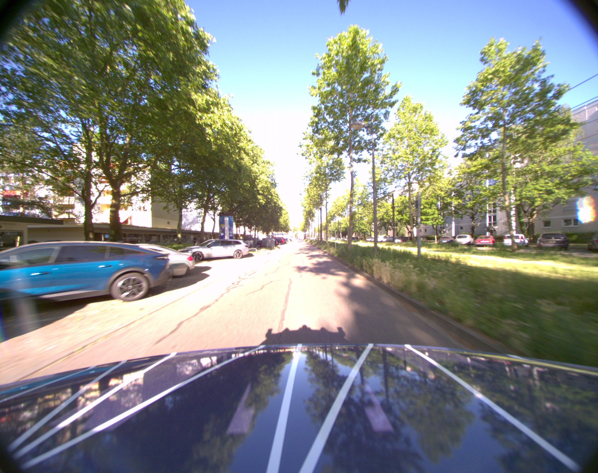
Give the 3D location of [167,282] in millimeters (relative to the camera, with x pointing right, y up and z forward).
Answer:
(-3697, -1220, 5838)

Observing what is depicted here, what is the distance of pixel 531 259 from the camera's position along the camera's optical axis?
10931 millimetres

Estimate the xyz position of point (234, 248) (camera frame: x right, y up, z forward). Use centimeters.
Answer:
(-479, -67, 1527)

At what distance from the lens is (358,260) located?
9.99 meters

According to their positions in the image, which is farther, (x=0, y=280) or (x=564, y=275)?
(x=564, y=275)

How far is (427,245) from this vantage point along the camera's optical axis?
2279cm

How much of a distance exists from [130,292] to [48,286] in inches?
52.9

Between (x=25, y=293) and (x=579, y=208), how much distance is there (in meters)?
56.4

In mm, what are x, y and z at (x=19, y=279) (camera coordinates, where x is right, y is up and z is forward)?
(-5402, -778, 4033)

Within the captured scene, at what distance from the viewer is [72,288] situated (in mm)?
4489

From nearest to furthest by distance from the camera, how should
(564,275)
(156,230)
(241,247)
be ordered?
1. (564,275)
2. (241,247)
3. (156,230)

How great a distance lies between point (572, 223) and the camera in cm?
3333

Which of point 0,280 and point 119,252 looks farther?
point 119,252

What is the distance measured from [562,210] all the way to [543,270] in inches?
1722

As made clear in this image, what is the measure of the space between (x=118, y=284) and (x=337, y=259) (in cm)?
1106

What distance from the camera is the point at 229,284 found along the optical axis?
7.88 m

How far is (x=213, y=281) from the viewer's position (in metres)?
8.35

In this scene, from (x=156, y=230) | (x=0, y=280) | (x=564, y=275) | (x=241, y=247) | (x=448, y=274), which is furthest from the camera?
(x=156, y=230)

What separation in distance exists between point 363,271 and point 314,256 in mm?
9421

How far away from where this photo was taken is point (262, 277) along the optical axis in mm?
9098

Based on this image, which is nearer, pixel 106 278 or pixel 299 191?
pixel 106 278

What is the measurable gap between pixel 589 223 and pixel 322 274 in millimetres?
47698

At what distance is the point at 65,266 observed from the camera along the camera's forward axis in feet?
15.0
